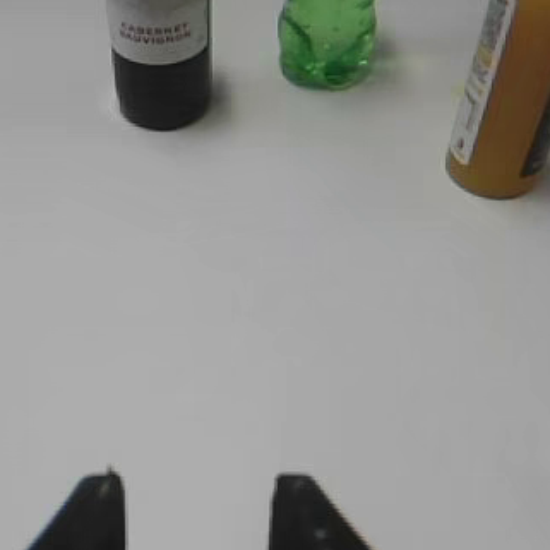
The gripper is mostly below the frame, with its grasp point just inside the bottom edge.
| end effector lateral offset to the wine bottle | Left 1.9 cm. |
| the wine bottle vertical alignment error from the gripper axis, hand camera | Up 5.5 cm. |
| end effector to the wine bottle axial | 41.9 cm. |
